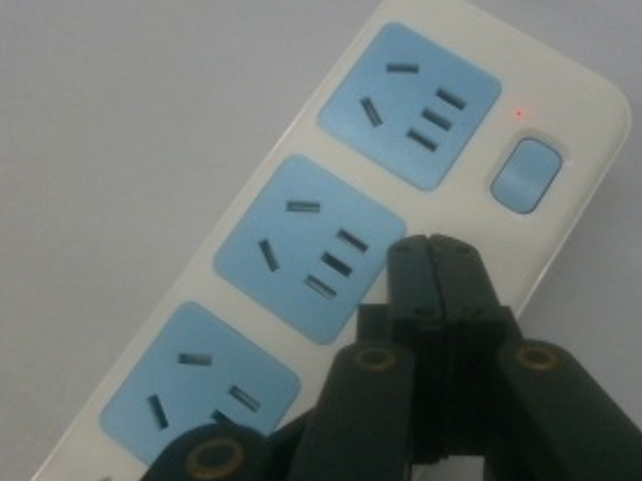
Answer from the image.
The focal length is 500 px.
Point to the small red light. <518, 113>
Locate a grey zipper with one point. I don't see a grey zipper.
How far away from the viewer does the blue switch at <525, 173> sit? Estimated at 11.1 centimetres.
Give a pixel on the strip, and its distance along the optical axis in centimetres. <277, 254>, 11.7 centimetres
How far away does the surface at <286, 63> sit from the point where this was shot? Its depth is about 16.0 centimetres.
